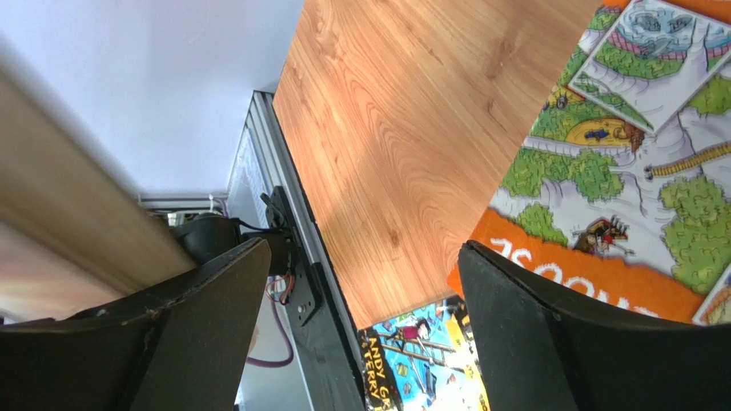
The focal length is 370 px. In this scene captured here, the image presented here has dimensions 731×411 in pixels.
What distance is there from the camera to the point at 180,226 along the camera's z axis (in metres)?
0.43

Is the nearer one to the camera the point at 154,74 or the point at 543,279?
the point at 543,279

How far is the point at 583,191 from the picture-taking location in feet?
0.51

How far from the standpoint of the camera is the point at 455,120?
269 millimetres

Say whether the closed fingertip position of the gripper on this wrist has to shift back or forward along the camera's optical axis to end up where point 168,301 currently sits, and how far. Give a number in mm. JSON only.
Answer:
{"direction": "back", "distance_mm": 66}

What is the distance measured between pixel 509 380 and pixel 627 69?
126mm

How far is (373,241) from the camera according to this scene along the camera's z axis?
0.36 metres

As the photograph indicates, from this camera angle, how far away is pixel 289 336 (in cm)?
53.5

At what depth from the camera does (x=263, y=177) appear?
24.50 inches

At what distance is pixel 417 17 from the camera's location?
30.2 cm

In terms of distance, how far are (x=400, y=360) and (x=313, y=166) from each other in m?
0.26

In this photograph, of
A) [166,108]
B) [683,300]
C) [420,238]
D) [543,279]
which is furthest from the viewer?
[166,108]

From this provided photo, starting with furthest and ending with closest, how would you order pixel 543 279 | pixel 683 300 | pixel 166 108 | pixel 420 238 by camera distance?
pixel 166 108
pixel 420 238
pixel 683 300
pixel 543 279

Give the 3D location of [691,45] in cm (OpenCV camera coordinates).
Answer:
(11.5, -5.5, 12.8)

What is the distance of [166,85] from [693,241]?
673 millimetres

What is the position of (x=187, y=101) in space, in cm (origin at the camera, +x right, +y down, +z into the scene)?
(-30.0, -17.7, 63.4)

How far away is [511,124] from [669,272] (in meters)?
0.12

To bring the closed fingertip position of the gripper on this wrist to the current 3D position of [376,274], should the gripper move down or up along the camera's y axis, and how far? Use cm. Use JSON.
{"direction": "down", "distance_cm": 5.1}

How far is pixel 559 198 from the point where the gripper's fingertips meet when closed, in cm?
9.2

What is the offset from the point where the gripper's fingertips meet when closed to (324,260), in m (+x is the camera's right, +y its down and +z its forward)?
(-0.046, 0.055, 0.320)

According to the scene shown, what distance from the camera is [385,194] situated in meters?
0.34

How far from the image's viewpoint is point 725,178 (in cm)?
12.3

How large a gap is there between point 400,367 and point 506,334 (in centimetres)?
22.0

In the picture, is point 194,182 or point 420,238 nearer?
point 420,238

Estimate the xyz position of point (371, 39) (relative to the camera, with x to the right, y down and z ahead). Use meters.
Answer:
(0.011, -0.161, 0.357)

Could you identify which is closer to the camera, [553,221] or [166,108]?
[553,221]

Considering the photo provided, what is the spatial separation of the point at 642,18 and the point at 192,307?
181 millimetres
